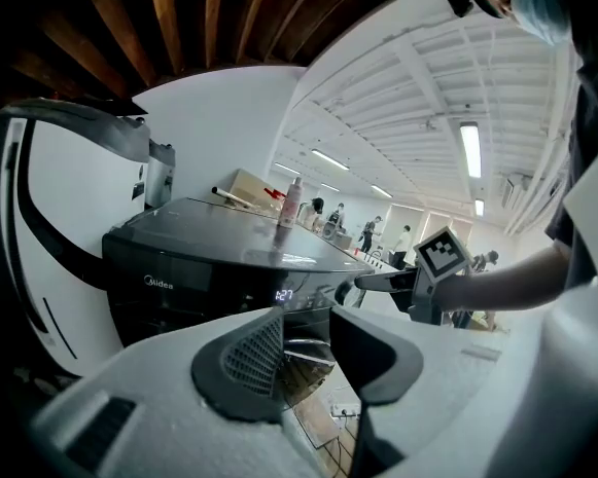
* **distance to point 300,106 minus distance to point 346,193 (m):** -3.6
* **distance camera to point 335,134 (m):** 2.8
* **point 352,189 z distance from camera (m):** 5.5
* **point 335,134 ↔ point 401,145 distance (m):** 1.4
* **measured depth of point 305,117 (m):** 2.5
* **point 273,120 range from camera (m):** 1.4
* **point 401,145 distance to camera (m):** 2.3
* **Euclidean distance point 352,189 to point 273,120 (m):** 4.7
